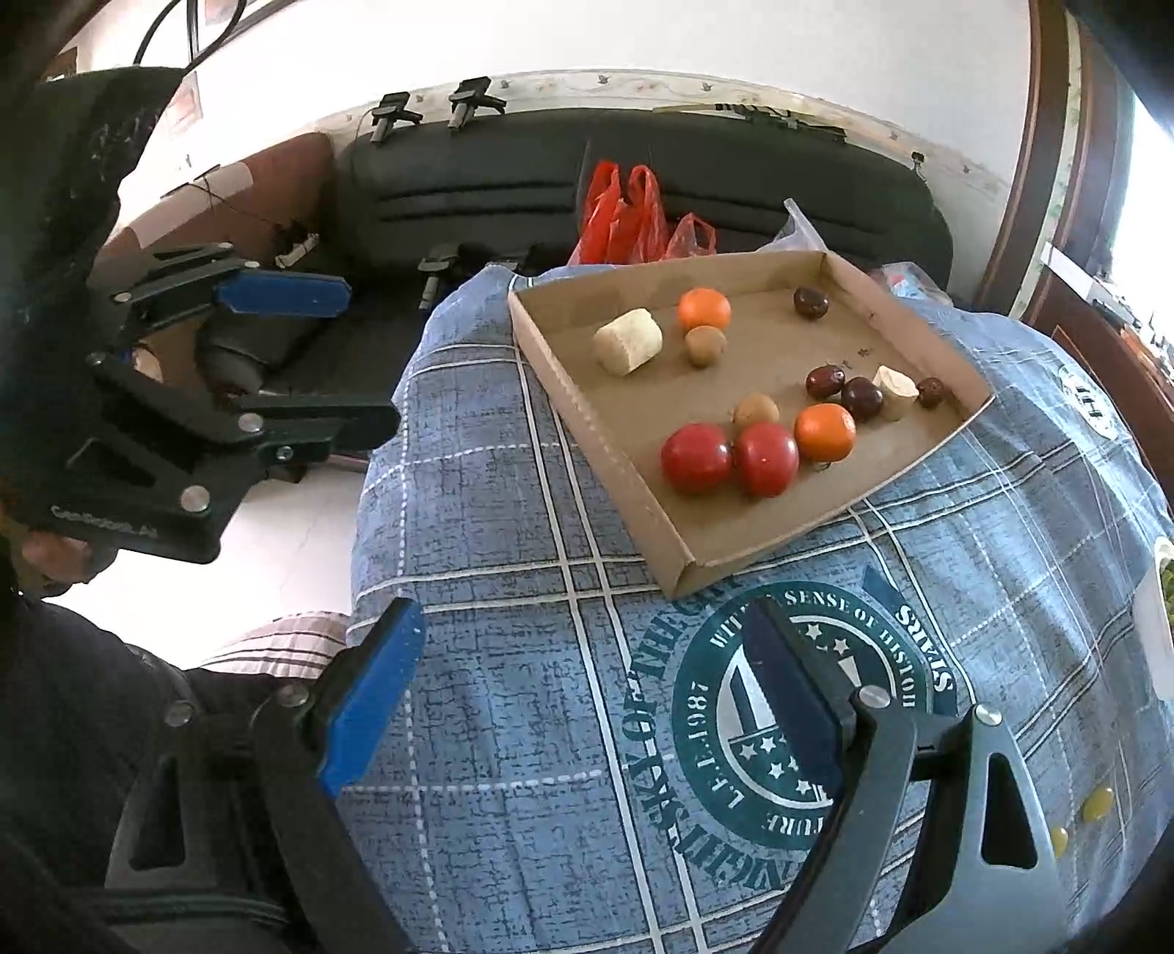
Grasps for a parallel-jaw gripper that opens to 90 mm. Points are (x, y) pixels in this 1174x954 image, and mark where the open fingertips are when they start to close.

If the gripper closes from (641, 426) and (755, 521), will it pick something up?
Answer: Yes

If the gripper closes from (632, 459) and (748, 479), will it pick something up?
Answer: Yes

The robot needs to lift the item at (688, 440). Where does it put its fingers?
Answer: [[638, 454], [746, 489]]

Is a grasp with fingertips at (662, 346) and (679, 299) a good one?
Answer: No

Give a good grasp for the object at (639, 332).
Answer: [[576, 349], [676, 358]]

